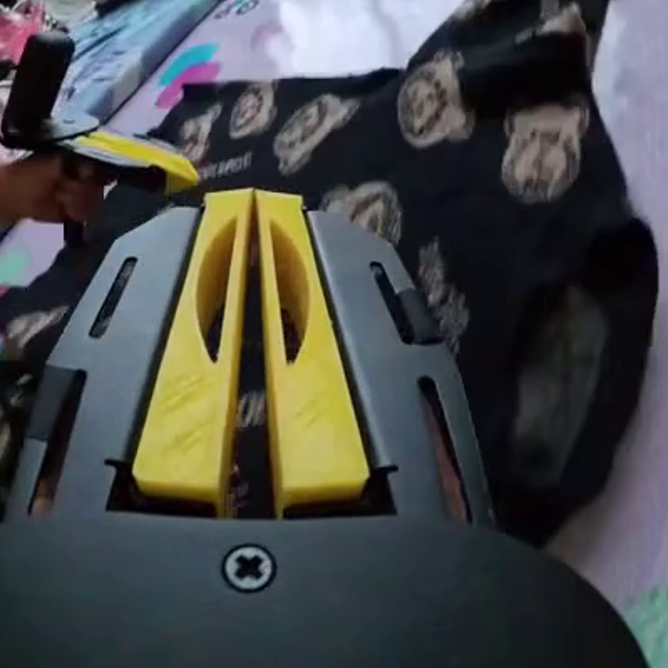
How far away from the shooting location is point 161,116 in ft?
2.558

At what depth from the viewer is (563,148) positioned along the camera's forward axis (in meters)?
0.398

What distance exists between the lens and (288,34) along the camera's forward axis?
72.3 centimetres

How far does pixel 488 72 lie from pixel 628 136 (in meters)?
0.166

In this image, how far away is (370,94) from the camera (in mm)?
536

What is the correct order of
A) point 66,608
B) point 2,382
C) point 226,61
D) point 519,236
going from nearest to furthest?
point 66,608 → point 519,236 → point 2,382 → point 226,61

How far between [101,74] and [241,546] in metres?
1.196

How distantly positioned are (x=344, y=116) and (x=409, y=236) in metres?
0.217

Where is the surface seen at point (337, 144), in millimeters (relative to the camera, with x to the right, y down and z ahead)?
(8, -217, 524)

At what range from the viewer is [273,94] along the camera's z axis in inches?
24.54

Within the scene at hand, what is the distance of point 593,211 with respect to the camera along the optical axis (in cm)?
35.6

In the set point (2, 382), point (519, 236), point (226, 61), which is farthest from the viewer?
point (226, 61)

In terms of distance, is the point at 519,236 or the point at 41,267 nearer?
the point at 519,236

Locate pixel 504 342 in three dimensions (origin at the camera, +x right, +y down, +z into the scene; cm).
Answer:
(12.6, 1.1, 35.0)

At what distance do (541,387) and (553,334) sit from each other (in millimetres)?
40

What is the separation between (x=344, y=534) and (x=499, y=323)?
12.70 inches

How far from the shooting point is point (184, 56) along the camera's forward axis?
0.874 metres

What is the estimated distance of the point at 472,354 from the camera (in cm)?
35.8

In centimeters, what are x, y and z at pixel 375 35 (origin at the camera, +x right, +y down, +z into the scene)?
(7.8, -42.7, 60.5)

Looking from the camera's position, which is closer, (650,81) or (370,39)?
(650,81)

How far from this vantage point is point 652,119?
0.384 metres

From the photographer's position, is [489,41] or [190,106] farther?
[190,106]

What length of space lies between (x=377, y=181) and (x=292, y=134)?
6.61 inches
